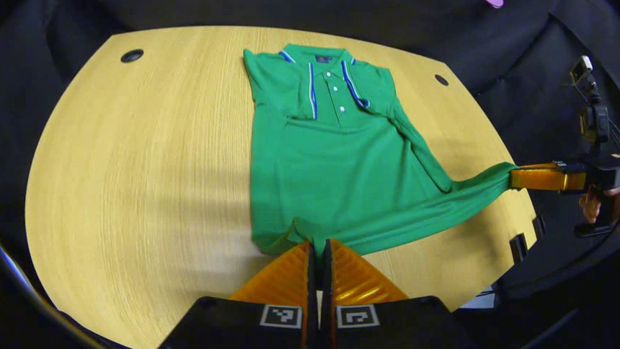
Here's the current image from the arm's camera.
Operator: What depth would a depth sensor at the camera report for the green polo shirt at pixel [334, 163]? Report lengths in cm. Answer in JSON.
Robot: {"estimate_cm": 30.9}
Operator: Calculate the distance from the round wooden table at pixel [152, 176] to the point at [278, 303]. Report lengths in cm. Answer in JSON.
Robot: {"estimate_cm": 24.7}
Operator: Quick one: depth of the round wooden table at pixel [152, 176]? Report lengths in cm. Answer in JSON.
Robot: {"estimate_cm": 24.0}
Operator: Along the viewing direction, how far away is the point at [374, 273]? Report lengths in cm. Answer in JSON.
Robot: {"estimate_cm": 10.6}
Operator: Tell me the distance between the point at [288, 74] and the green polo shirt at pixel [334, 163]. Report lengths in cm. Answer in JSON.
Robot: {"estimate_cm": 21.4}
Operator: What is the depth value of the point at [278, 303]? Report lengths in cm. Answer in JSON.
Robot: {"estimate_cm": 8.4}
